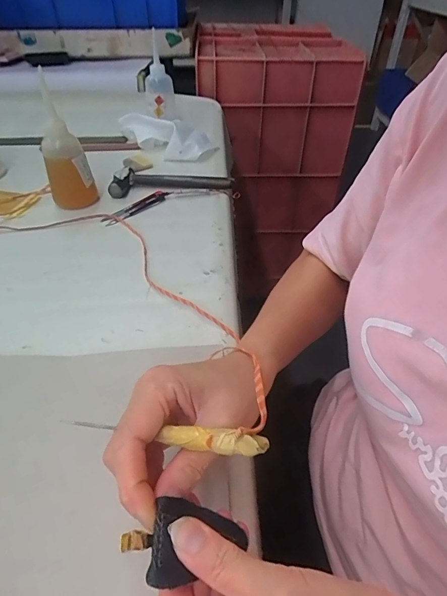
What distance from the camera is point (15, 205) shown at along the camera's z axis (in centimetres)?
58.5

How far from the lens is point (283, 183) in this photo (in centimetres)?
131.9

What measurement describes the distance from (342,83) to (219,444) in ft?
3.80

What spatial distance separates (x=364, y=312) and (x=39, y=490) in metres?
0.27

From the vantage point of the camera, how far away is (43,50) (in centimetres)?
105.2

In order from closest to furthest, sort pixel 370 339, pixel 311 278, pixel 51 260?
pixel 370 339, pixel 311 278, pixel 51 260

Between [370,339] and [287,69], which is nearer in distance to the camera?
[370,339]

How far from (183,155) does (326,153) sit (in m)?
0.63

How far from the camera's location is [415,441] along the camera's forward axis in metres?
0.25

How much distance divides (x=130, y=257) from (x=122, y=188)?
18.2 centimetres

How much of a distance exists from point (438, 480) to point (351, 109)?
1124mm

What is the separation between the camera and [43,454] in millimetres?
295

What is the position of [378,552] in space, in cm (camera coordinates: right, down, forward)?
(12.4, 20.4, 30.6)

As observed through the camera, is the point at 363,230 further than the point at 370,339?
Yes

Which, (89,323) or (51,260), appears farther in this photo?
(51,260)

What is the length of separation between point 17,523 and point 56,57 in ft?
3.93

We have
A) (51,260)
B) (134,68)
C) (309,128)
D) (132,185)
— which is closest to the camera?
(51,260)

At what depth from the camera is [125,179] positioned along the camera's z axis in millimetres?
617

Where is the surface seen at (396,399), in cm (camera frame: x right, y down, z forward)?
(11.4, 6.7, 25.3)

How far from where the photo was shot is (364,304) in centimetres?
28.2

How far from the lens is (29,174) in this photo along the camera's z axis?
0.75 meters

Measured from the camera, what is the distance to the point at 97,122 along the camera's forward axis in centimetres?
105.6

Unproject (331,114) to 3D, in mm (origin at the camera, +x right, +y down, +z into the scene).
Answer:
(317, -537, 1122)
